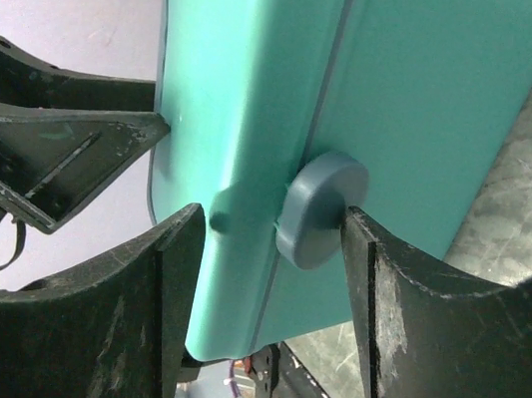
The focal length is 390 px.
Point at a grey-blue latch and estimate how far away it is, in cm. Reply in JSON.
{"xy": [332, 183], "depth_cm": 13.7}
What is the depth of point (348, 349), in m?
0.332
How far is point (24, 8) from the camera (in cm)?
59.1
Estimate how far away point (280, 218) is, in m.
0.147
